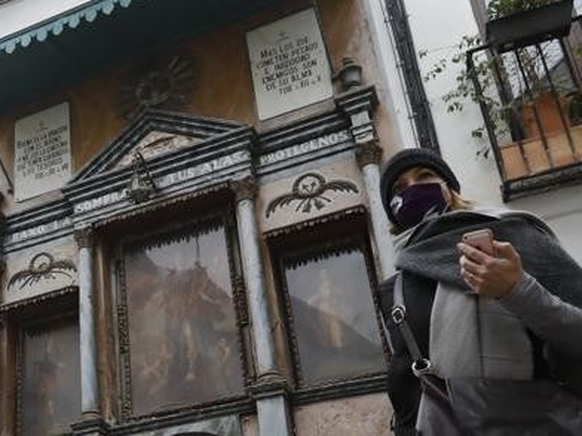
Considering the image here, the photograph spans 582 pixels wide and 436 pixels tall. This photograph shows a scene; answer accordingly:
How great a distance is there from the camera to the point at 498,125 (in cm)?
609

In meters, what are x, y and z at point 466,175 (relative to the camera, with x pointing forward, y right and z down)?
(6.15, 1.10, -0.27)

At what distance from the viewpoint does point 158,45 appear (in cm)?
790

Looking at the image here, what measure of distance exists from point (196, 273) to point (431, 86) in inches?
88.2

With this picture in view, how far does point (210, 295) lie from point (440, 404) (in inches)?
191

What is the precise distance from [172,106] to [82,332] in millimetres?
2219

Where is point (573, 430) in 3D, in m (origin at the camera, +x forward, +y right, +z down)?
(1.97, 0.57, 0.45)

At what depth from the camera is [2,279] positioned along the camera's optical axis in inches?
290

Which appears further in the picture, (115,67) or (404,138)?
(115,67)

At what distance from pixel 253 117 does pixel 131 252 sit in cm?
153

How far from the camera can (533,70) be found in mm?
6134

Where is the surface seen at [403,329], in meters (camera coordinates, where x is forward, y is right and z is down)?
(2.37, 0.27, 0.30)

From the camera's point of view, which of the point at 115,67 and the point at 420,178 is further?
the point at 115,67

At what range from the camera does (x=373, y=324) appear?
6434 mm

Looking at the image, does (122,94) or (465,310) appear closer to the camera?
(465,310)

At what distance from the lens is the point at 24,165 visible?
7.90m

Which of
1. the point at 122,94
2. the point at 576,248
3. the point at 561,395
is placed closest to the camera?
the point at 561,395

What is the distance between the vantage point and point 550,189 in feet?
18.7

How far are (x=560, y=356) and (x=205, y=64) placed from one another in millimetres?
6028

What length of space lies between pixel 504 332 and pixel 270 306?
4.52 metres

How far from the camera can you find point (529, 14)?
19.7 feet

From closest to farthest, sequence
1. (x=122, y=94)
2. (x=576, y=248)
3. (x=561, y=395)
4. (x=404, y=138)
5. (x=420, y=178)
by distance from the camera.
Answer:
(x=561, y=395) < (x=420, y=178) < (x=576, y=248) < (x=404, y=138) < (x=122, y=94)

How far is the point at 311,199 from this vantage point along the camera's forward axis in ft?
22.2
